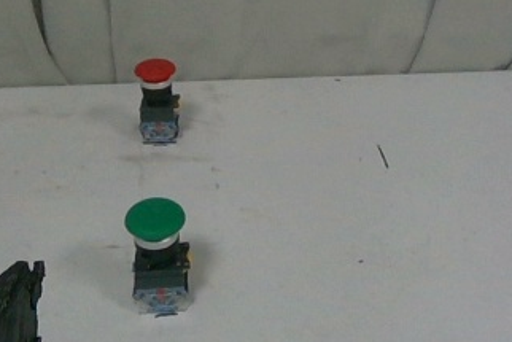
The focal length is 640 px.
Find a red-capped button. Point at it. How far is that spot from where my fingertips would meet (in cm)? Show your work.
Where the fingertips would meet: at (270, 264), depth ≈ 10.0 cm
Red-capped button: at (153, 70), depth ≈ 57.8 cm
Forward = object depth − fingertip depth = 57.8 − 10.0 = 47.8 cm
Right of the fingertips ≈ -6.9 cm
Down from the fingertips ≈ -6.9 cm
Total distance = √(forward² + right² + down²) = √(47.8² + (-6.9)² + (-6.9)²) = 48.8 cm
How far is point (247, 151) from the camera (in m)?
0.596
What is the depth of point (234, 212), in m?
0.522
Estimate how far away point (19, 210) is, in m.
0.530
